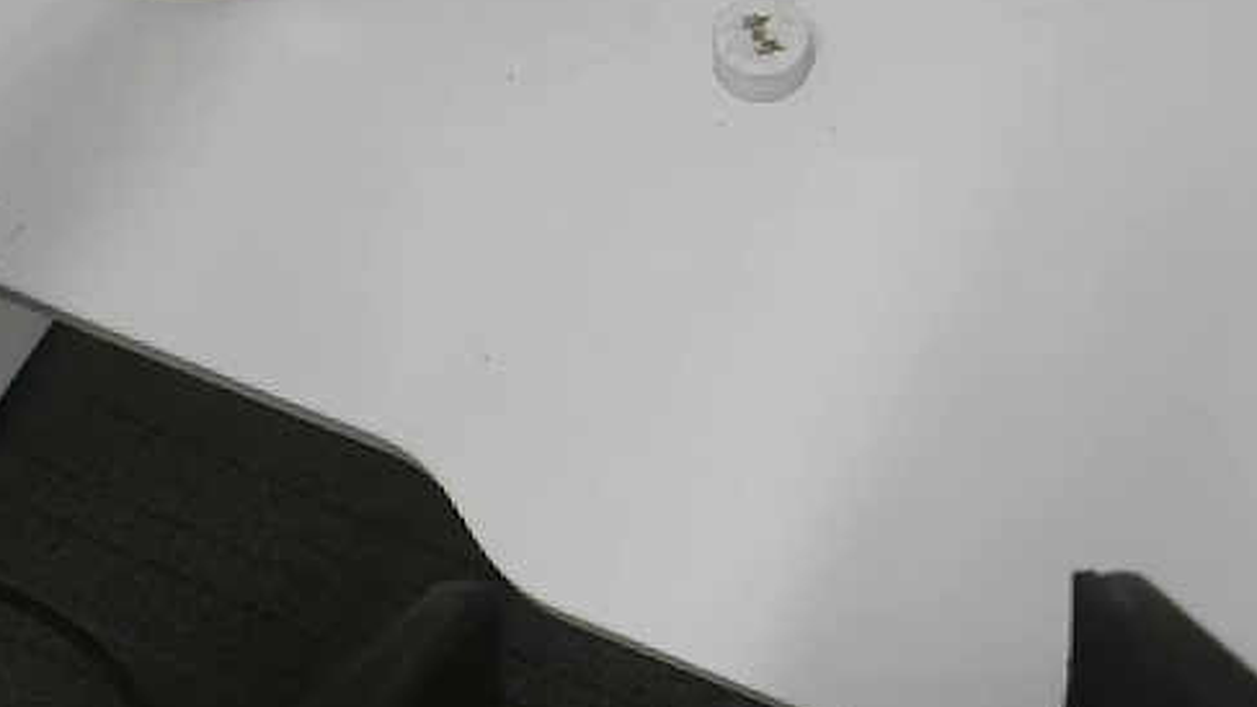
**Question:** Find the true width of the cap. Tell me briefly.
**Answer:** Maybe 30 mm.

